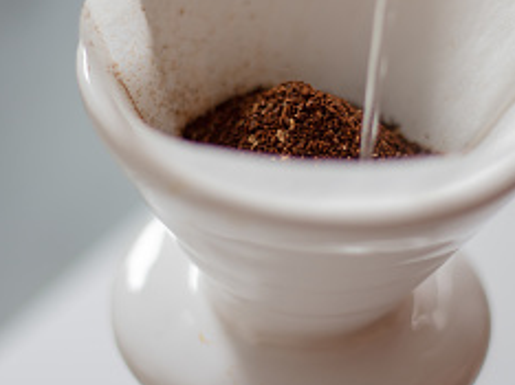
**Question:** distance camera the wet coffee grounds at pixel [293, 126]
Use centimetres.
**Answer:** approx. 39.4 centimetres

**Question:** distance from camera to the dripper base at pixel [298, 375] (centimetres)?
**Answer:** approx. 39.6 centimetres

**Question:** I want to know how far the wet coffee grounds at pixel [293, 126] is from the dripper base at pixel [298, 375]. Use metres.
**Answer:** approx. 0.059 metres

